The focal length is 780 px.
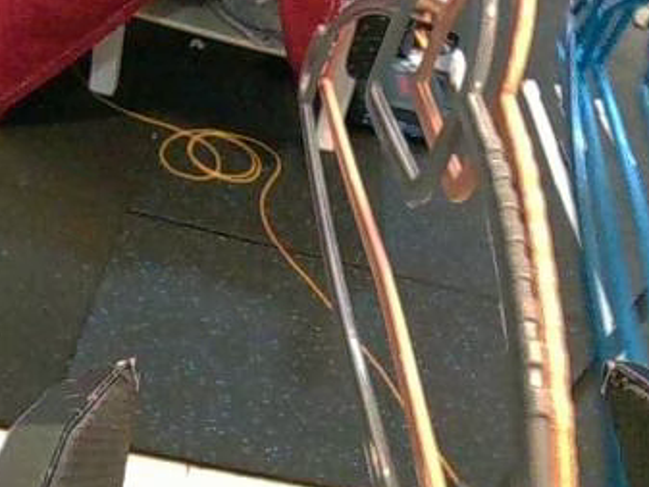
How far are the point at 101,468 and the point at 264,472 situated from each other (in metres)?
0.95

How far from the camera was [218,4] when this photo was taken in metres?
1.40

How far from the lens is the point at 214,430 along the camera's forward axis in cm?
102.9

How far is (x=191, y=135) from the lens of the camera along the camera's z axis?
1.52 metres

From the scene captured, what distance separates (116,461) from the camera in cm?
10.1

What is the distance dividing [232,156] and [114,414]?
4.700 feet

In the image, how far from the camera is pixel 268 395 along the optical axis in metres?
1.10

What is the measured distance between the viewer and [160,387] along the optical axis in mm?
1056

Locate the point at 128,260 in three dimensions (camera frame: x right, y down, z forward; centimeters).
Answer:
(-30.7, 2.8, 122.2)

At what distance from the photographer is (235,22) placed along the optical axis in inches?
55.15

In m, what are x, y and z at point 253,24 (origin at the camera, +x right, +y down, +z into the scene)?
(-0.127, -0.389, 1.413)

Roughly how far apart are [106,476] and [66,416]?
0.045 feet

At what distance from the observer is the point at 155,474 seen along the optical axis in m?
0.95

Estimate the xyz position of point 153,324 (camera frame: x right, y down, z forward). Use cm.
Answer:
(-25.1, 11.9, 113.9)

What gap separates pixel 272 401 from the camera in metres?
1.09
